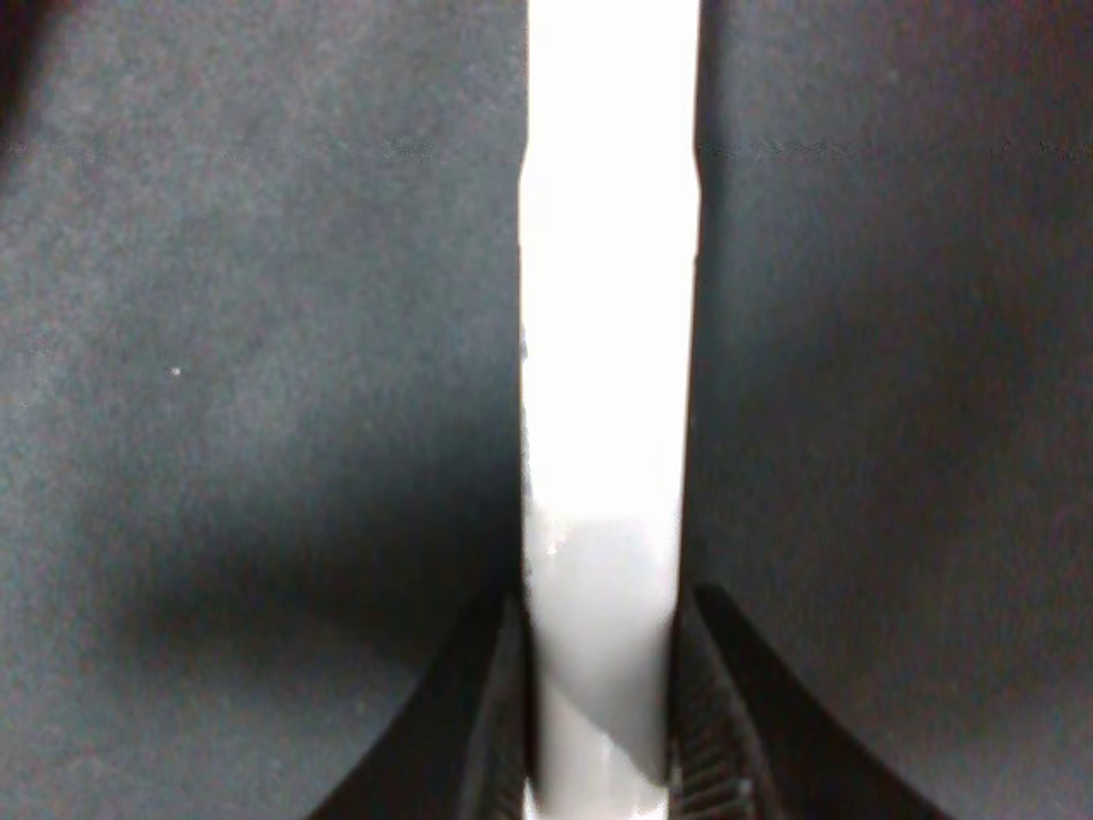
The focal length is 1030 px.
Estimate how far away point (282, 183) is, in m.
0.10
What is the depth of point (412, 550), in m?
0.12
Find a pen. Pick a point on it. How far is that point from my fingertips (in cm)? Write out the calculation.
Where the fingertips would meet: at (583, 667), depth ~ 12.4 cm
Pen: at (607, 342), depth ~ 9.8 cm
Ahead = object depth - fingertip depth = 9.8 - 12.4 = -2.6 cm
Right of the fingertips ~ 0.1 cm
Down from the fingertips ~ -3.7 cm
Straight-line distance = sqrt(ahead**2 + right**2 + down**2) = sqrt((-2.6)**2 + 0.1**2 + (-3.7)**2) = 4.5 cm
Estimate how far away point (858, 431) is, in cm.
11.5
